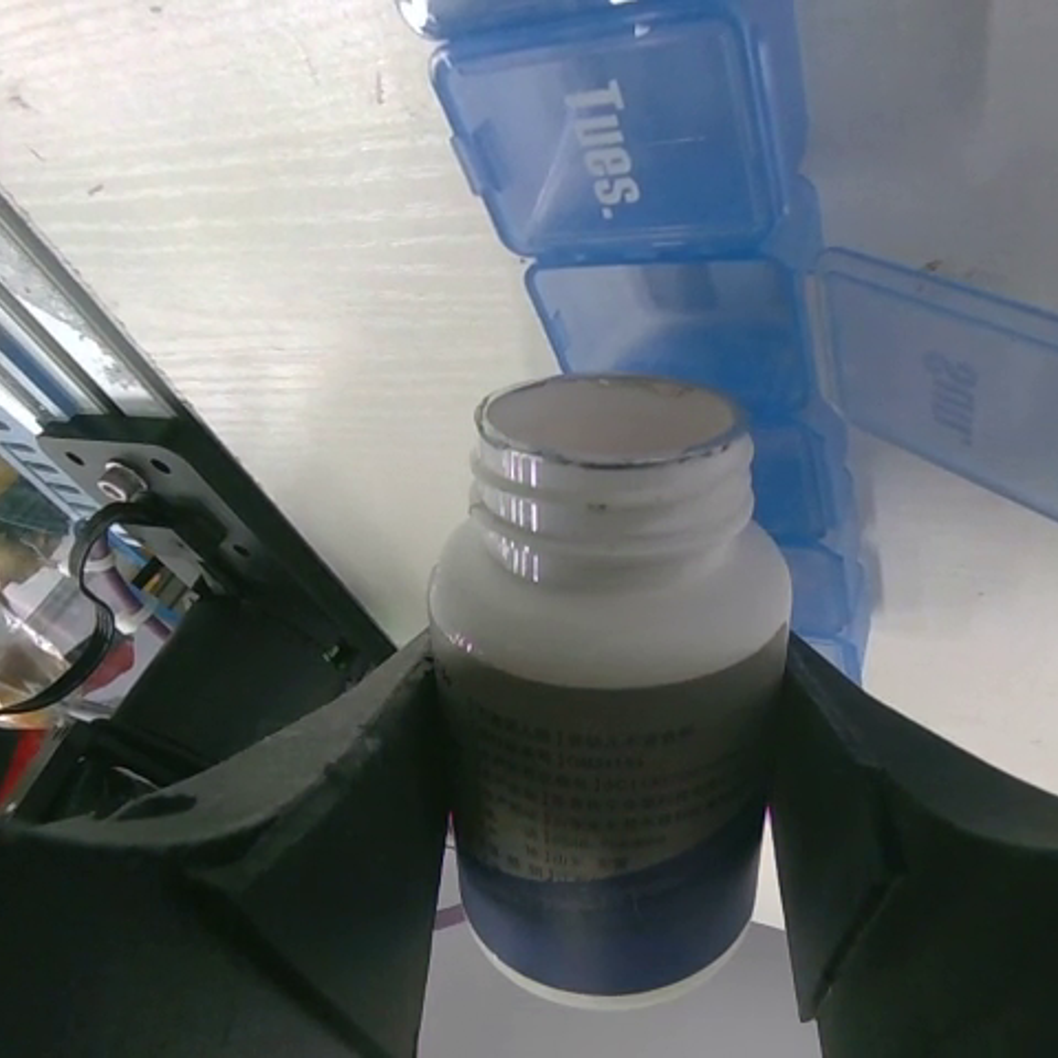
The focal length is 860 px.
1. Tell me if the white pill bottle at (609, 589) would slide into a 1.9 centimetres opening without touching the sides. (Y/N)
N
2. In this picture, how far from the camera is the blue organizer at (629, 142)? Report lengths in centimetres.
9.8 centimetres
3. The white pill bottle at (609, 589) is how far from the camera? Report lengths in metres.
0.103 metres
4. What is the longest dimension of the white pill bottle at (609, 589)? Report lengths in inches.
3.6 inches
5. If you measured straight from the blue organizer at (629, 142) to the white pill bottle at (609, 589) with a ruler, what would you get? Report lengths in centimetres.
5.2 centimetres
